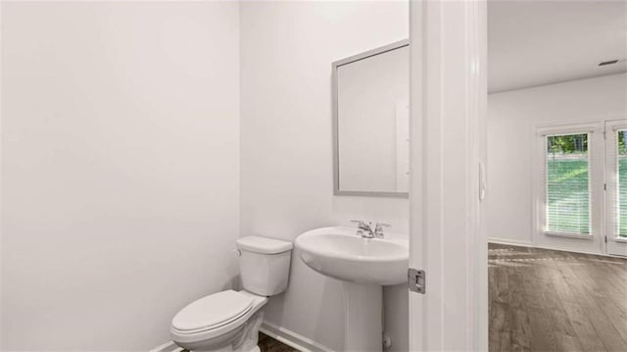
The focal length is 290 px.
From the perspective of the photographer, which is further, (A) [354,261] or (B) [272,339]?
(B) [272,339]

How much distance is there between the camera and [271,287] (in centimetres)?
188

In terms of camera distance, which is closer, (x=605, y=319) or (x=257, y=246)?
(x=257, y=246)

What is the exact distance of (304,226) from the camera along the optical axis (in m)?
1.92

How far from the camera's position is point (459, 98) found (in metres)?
0.59

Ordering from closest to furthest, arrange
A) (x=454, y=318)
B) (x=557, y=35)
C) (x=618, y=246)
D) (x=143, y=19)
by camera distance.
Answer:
1. (x=454, y=318)
2. (x=143, y=19)
3. (x=557, y=35)
4. (x=618, y=246)

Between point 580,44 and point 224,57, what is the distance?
357 cm

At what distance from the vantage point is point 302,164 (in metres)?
1.92

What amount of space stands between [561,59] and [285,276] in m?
3.98

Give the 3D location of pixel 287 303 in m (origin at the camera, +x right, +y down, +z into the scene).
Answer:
(-0.18, 0.88, 2.01)

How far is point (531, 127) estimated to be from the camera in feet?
14.6

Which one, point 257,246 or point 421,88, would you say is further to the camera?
point 257,246

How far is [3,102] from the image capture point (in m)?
1.29

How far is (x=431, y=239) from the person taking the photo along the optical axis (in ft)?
2.03

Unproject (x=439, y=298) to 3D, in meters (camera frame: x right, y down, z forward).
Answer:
(0.26, 0.26, 0.61)

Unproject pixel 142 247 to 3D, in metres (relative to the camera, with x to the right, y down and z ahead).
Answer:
(-1.02, 0.43, 1.75)

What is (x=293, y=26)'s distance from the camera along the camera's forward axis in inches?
77.4

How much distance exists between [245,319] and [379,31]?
1.74m

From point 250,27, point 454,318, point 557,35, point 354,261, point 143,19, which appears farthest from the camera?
point 557,35

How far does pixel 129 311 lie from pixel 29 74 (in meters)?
1.33

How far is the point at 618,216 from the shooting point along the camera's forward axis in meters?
3.91

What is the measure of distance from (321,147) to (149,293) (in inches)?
54.3

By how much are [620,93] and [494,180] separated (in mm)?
1850
